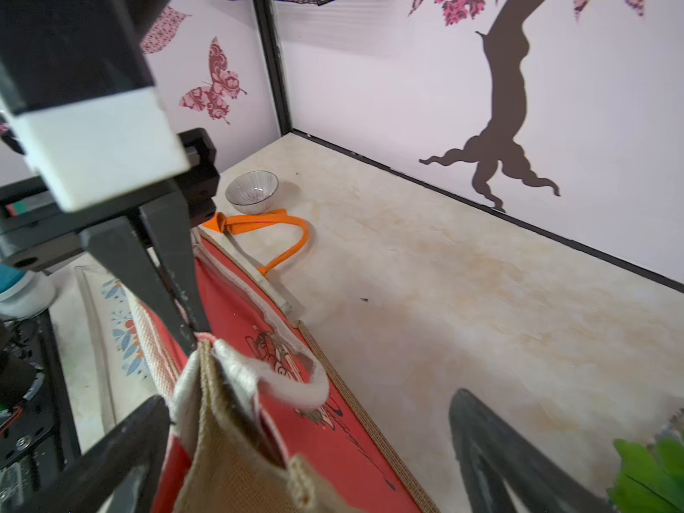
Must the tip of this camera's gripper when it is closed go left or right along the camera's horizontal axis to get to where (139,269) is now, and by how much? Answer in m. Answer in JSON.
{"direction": "left", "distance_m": 0.086}

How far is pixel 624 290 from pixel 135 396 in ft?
2.334

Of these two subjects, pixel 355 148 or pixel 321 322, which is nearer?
pixel 321 322

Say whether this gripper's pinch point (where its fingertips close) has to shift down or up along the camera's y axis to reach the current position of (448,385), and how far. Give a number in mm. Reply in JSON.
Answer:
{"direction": "down", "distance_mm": 103}

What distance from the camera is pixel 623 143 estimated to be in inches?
17.47

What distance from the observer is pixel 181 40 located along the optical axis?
1.961ft

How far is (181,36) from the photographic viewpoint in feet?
1.942

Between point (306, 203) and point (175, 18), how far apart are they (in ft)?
1.536

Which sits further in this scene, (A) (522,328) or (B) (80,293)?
(B) (80,293)

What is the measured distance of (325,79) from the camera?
0.706 metres

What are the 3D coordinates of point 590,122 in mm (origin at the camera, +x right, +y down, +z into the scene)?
(354, -181, 453)

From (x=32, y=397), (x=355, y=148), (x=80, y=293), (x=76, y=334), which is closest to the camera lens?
(x=32, y=397)

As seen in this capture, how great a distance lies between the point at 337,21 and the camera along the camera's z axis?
602 millimetres

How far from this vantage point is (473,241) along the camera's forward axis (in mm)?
540

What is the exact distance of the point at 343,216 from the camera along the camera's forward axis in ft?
1.979

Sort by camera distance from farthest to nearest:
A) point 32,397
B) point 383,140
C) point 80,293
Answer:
point 383,140 > point 80,293 > point 32,397

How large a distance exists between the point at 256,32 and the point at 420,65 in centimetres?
45.8

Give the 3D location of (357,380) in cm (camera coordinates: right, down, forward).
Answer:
(1.8, 15.3, 39.4)

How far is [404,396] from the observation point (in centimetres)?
37.9

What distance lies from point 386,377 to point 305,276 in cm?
20.5

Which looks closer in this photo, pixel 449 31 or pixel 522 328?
pixel 522 328

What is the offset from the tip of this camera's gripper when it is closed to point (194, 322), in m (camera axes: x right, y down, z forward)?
(-0.065, -0.016, 0.044)

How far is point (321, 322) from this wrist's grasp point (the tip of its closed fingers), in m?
0.358

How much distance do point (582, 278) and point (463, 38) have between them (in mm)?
398

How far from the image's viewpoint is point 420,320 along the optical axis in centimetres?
44.5

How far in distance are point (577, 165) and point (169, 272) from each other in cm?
59.0

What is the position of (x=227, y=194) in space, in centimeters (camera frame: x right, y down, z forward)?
(-24.7, -12.4, 58.8)
